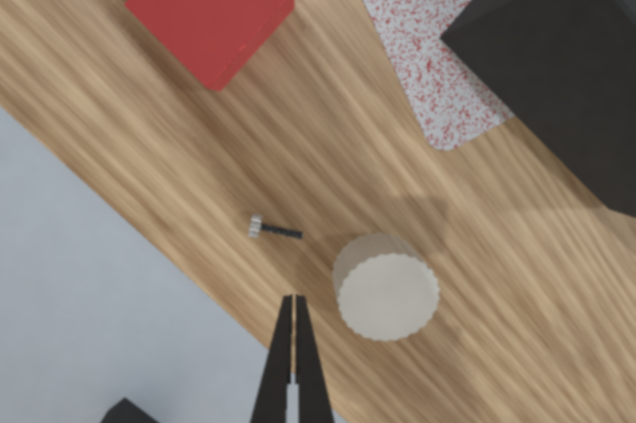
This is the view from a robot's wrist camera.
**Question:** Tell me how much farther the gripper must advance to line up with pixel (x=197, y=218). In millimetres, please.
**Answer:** I'd say 85mm.

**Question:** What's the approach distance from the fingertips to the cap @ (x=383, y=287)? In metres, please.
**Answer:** About 0.054m.

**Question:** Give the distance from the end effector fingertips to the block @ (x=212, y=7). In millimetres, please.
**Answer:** Approximately 132mm.

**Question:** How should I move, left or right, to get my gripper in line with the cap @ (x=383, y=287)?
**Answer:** I'd say right.

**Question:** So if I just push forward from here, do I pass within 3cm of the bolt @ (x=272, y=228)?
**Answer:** yes

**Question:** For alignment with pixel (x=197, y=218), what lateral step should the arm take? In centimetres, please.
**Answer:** 6.2cm to the left.

